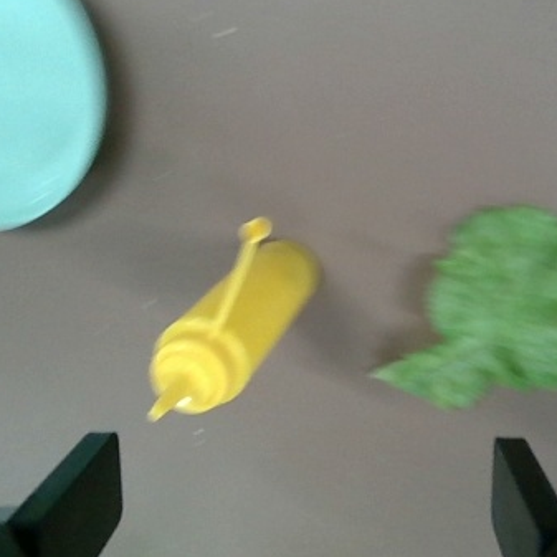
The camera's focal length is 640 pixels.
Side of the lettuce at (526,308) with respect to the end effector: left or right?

right

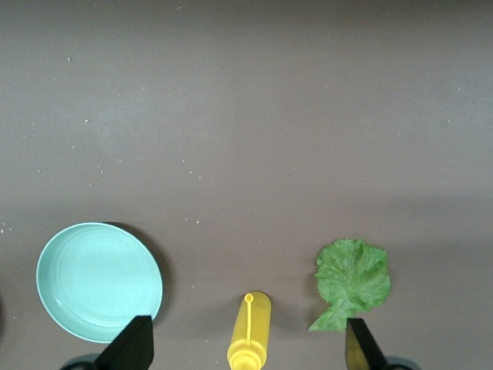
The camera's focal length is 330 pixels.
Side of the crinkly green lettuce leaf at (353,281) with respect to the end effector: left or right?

right

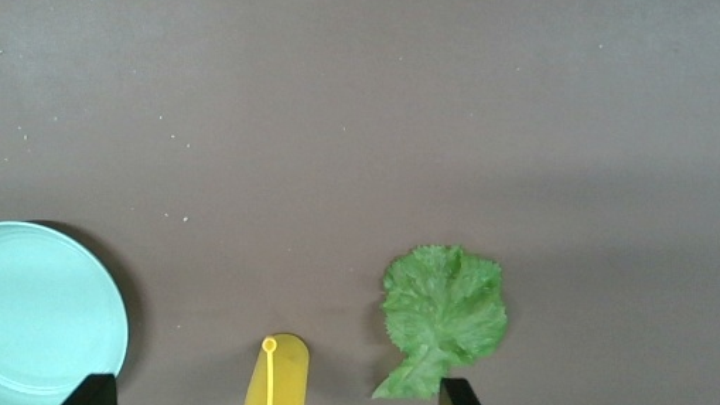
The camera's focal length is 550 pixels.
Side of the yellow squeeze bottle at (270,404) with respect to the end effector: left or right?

left

